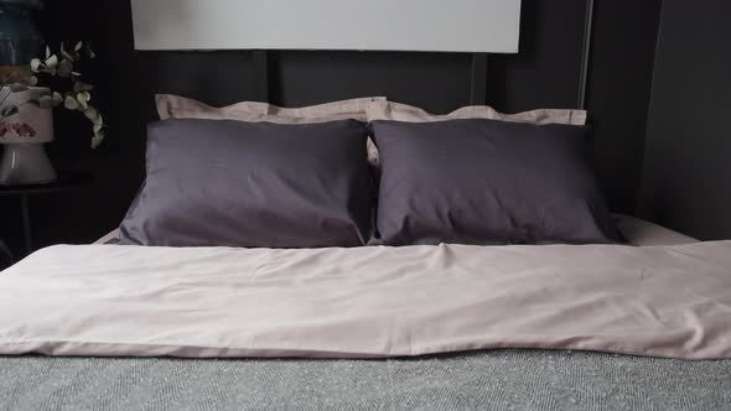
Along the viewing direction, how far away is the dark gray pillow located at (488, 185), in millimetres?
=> Estimated at 1962 millimetres.
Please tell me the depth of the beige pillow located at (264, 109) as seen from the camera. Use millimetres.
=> Estimated at 2389 millimetres.
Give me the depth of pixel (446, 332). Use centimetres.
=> The camera is 133.7 centimetres from pixel (446, 332).
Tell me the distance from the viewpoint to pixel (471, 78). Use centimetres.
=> Close to 249.5 centimetres.
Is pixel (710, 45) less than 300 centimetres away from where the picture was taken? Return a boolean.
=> True
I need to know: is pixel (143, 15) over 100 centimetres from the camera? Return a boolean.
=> True
